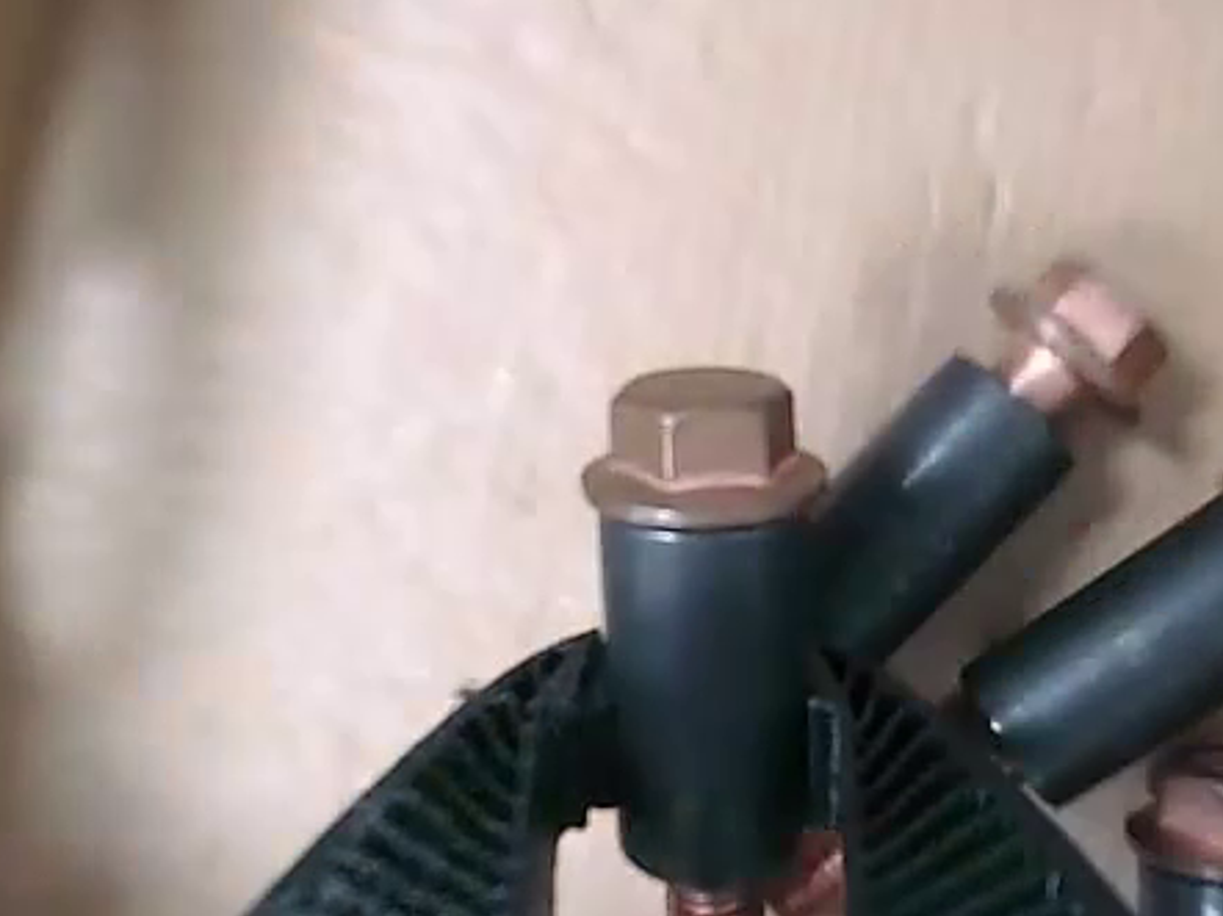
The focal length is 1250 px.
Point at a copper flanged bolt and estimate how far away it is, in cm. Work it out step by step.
Position in the image: (1083, 344)
Opposite edges: (994, 295), (1141, 389)
Apparent size = √((1141 − 994)² + (389 − 295)²) = 174 px
Real size ≈ 1.9 cm
Distance = focal length × real size ÷ apparent size = 1250 × 1.9 ÷ 174 = 13.6 cm
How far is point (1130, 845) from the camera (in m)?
0.15
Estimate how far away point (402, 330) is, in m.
0.16
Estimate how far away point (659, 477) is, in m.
0.11
